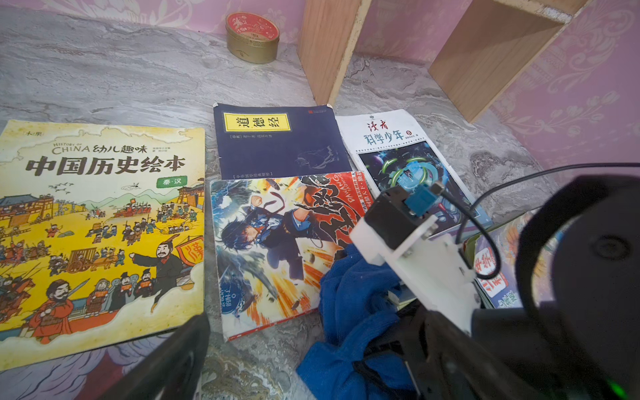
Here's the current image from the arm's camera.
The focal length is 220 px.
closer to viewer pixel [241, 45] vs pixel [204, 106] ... pixel [204, 106]
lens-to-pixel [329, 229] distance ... 27.1 cm
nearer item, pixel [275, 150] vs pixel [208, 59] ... pixel [275, 150]
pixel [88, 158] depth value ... 24.6 cm
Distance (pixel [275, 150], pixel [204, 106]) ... 13.0 cm
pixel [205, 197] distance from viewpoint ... 26.6 cm
